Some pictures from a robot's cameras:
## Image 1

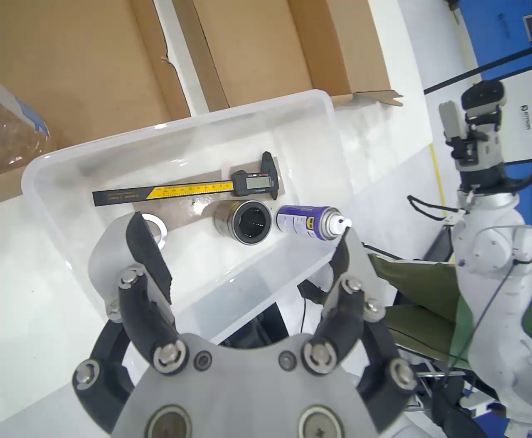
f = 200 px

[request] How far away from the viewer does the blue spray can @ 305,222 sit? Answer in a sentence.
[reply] The blue spray can @ 305,222 appears at a camera distance of 25.9 centimeters.
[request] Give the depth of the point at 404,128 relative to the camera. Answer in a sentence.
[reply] The range from the camera to the point at 404,128 is 49.6 centimeters.
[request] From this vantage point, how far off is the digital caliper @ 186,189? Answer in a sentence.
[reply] Relative to the camera, the digital caliper @ 186,189 sits at a depth of 24.8 centimeters.
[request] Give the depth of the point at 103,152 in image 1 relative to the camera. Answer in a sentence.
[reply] The distance between the camera and the point at 103,152 in image 1 comes out to 14.2 centimeters.
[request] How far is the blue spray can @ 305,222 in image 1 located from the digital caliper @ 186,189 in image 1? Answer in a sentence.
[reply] From the blue spray can @ 305,222 in image 1 to the digital caliper @ 186,189 in image 1 it is 15.7 centimeters.
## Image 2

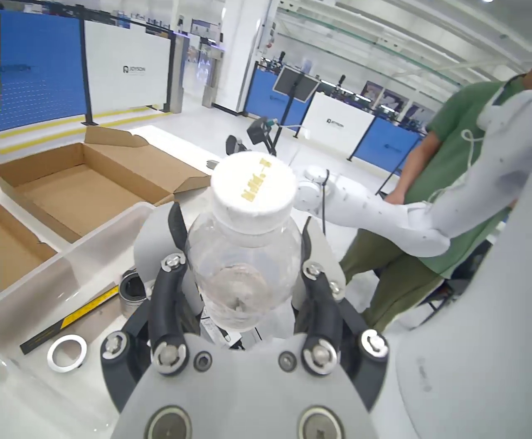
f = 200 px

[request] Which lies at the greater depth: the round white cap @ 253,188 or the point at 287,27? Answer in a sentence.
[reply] Of the round white cap @ 253,188 and the point at 287,27, the one with the larger depth is the point at 287,27.
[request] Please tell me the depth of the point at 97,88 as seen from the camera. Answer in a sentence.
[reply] In this image, the depth of the point at 97,88 is roughly 231.2 centimeters.
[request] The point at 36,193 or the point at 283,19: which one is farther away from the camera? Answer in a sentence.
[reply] Seen from the camera, of the point at 36,193 and the point at 283,19 the further one is the point at 283,19.
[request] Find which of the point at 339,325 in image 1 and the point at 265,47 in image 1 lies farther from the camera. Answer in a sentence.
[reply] Measured from the camera, the farther of the point at 339,325 in image 1 and the point at 265,47 in image 1 is the point at 265,47 in image 1.
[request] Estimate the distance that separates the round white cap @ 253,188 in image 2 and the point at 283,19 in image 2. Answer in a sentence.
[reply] Taking depth into account, the round white cap @ 253,188 in image 2 and the point at 283,19 in image 2 are 614.6 centimeters apart.
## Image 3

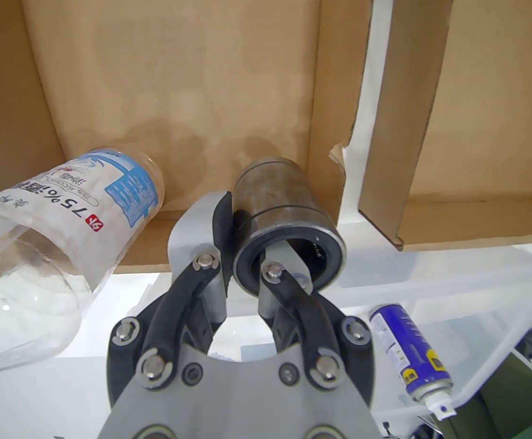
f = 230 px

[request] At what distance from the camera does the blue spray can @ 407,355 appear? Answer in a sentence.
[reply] The distance between the camera and the blue spray can @ 407,355 comes out to 23.6 centimeters.
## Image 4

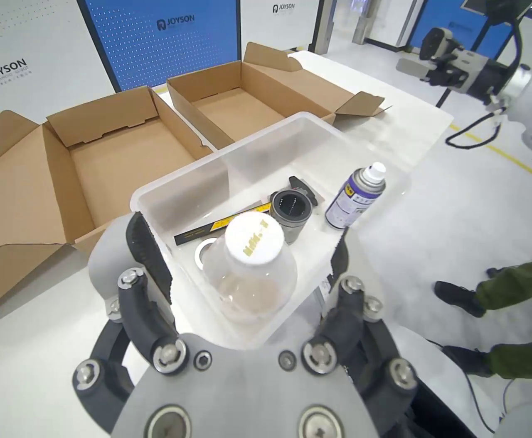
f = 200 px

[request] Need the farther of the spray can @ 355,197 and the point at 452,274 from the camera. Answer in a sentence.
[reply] Of the spray can @ 355,197 and the point at 452,274, the one sitting further away is the point at 452,274.
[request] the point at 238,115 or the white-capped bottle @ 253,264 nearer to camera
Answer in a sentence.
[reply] Of the point at 238,115 and the white-capped bottle @ 253,264, nearest the camera position is the white-capped bottle @ 253,264.
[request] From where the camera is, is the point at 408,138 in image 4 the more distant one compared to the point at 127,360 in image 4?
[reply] yes
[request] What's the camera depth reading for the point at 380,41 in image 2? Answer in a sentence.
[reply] The point at 380,41 in image 2 appears at a camera distance of 392.1 centimeters.
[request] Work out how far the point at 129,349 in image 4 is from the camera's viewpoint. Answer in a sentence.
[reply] The distance from the camera to the point at 129,349 in image 4 is 22.0 centimeters.
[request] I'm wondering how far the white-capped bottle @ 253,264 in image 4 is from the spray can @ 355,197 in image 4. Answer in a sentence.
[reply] Between the spray can @ 355,197 in image 4 and the white-capped bottle @ 253,264 in image 4, the distance is 21.4 centimeters.
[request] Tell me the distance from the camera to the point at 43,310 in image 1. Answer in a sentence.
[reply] The point at 43,310 in image 1 has a depth from the camera of 19.6 centimeters.
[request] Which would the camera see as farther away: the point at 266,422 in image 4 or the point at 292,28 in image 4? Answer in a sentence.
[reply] Between the point at 266,422 in image 4 and the point at 292,28 in image 4, the object deeper in the scene is the point at 292,28 in image 4.
